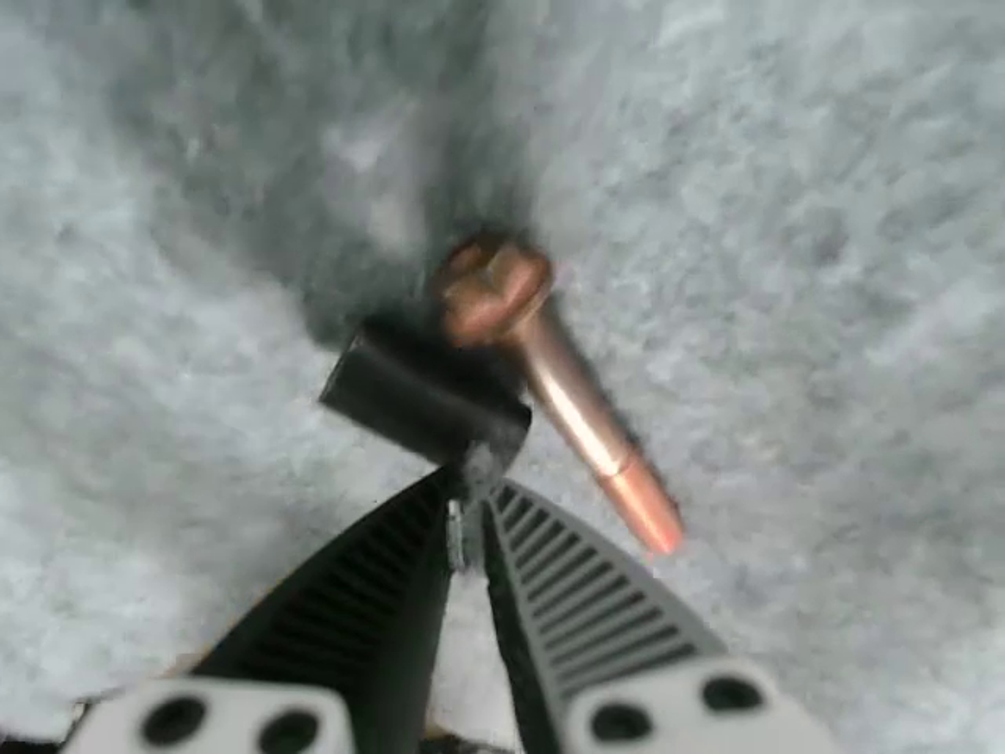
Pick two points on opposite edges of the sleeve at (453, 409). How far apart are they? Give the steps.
Actual size ~ 3.5 cm
Endpoints: (342, 352), (522, 445)
Size in pixels = sqrt((522 - 342)**2 + (445 - 352)**2) = 203 px
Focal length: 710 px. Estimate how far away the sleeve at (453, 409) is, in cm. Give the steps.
Distance = focal length * actual size / size in pixels = 710 * 3.5 / 203 = 12.2 cm
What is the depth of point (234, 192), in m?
0.11
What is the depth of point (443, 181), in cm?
10.9
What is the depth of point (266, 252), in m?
0.12
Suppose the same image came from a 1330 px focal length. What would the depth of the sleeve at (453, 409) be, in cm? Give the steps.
Distance = focal length * actual size / size in pixels = 1330 * 3.5 / 203 = 22.9 cm
